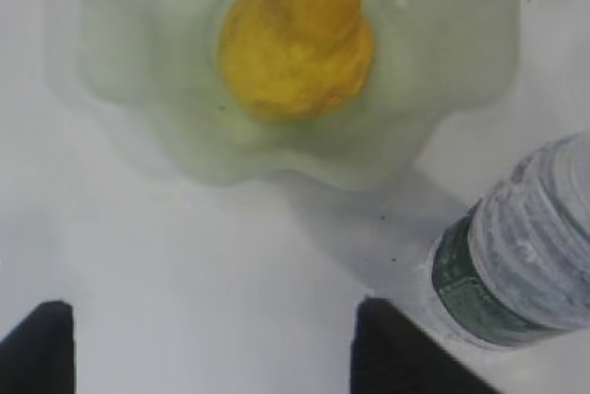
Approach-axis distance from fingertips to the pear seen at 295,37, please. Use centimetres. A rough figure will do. Approximately 20cm
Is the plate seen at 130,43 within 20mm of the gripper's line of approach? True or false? False
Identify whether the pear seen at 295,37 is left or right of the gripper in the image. Right
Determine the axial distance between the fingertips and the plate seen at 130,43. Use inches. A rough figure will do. Approximately 10in
